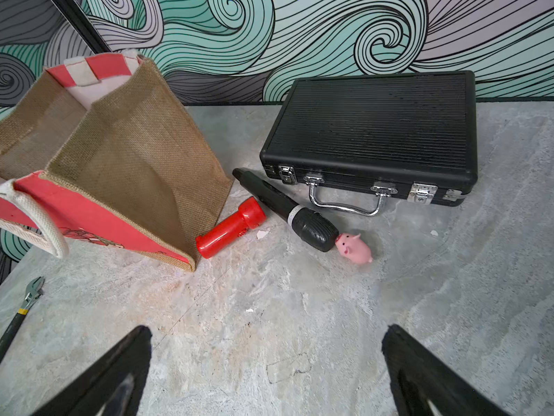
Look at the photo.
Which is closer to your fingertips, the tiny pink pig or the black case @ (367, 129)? tiny pink pig
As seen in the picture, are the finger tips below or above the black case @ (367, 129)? below
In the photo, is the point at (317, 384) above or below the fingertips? below
